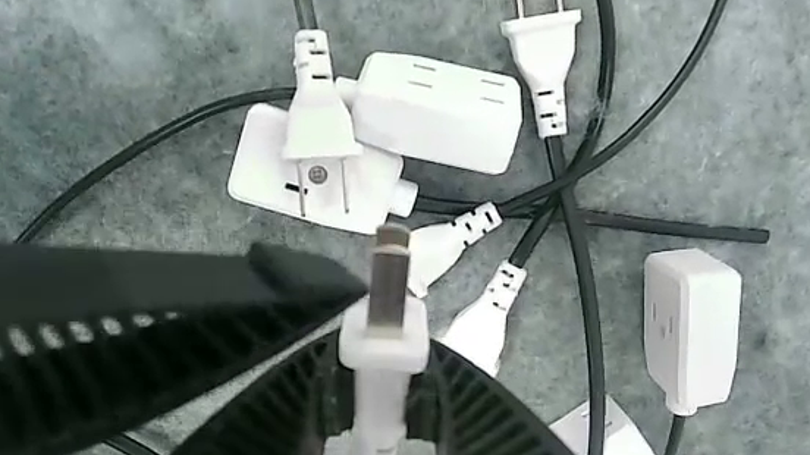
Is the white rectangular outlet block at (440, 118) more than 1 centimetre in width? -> Yep.
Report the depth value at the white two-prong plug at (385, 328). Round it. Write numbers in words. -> Twelve centimetres.
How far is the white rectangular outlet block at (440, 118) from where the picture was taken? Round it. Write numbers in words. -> Nineteen centimetres.
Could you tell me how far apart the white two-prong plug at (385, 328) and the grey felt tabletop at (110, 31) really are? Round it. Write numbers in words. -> Fifteen centimetres.
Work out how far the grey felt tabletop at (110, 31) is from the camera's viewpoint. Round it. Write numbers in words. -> Twenty-one centimetres.
